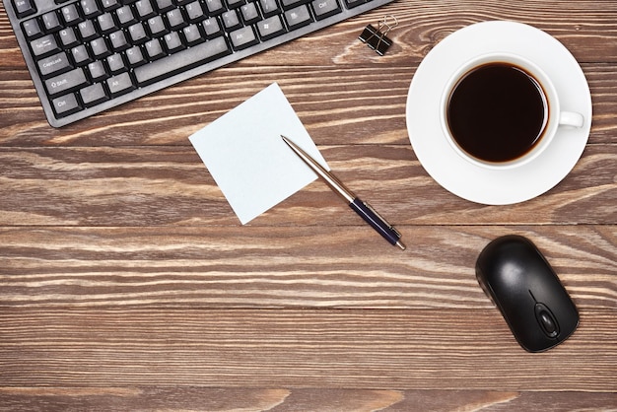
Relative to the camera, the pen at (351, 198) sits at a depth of 80.2 cm.
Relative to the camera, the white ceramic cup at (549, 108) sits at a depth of 76.7 cm.
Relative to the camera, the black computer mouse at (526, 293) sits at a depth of 78.2 cm.
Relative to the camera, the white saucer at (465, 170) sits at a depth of 79.2 cm.
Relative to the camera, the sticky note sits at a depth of 82.2 cm.
